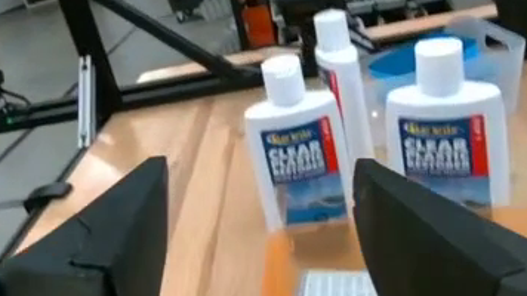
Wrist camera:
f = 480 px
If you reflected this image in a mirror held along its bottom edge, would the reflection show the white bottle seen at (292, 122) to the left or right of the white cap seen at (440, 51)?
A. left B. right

A

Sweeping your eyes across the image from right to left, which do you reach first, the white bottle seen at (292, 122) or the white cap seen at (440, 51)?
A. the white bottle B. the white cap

B

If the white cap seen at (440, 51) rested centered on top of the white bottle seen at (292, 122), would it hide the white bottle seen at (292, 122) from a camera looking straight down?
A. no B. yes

A

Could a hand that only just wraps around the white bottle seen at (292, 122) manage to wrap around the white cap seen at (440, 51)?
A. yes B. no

A

